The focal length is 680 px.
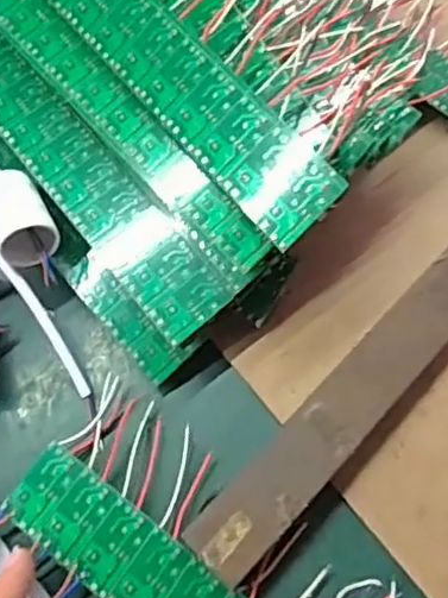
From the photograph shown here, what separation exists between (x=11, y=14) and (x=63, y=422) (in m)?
0.204

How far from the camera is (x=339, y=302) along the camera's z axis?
1.141ft

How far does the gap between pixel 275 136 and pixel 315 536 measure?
178 mm

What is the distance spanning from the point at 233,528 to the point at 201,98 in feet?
0.599

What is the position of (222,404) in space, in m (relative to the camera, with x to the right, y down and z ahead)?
(0.000, 0.050, 0.338)

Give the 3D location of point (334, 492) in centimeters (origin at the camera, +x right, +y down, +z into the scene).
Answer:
(5.1, 8.6, 32.0)

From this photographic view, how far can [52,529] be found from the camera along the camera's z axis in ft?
1.027

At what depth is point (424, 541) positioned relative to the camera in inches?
12.14

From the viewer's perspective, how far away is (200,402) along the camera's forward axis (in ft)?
1.109

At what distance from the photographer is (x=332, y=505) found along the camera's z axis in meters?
0.319

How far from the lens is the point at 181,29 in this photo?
0.962 feet

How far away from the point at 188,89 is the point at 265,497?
179mm

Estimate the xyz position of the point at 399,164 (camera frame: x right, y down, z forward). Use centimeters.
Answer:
(9.8, -7.5, 36.5)

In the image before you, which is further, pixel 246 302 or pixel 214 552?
pixel 246 302

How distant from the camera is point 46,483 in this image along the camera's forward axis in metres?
0.319

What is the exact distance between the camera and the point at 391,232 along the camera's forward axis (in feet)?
1.156

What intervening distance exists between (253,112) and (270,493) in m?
0.162

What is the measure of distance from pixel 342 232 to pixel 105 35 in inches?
6.15

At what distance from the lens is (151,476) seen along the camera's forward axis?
0.323 meters

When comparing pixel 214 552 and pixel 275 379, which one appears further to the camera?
pixel 275 379
